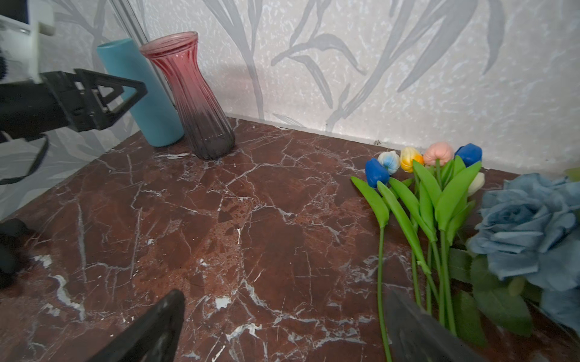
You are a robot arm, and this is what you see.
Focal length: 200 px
- If the right side of the image is trimmed away right up to the gripper, is the vase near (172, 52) removed?
- no
- If the screen darkens row by row starting at the top, which of the vase or the blue tulip near (377, 174) goes dark first?
- the vase
- Would the vase have to shift left in the image to move horizontally toward the pink tulip near (439, 150)?
- no
- If you slide a sheet of paper down over the printed photo from its top edge, which of the vase or the blue tulip near (377, 174) gets hidden first?
- the vase
